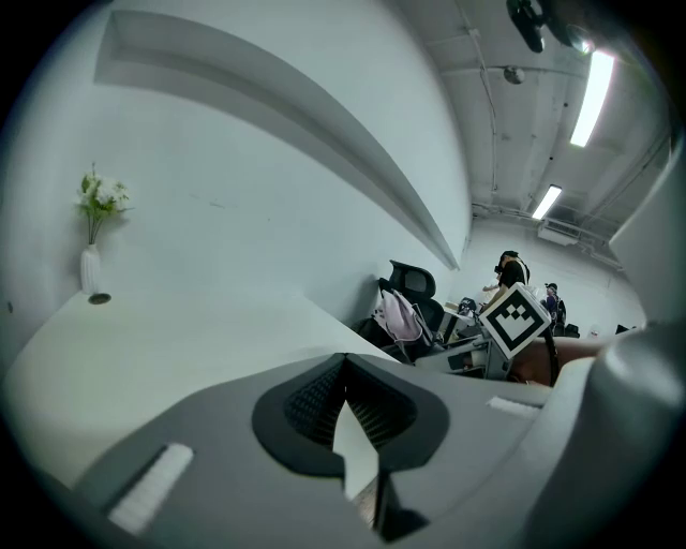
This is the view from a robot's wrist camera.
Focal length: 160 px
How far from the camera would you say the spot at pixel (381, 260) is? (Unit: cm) 106.8 cm
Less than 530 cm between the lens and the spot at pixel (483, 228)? yes
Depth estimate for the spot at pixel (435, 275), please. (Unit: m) 2.283 m
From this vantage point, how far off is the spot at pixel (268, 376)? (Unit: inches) 2.9 in
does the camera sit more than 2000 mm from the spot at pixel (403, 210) no
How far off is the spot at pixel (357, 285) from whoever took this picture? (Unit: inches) 37.9 in
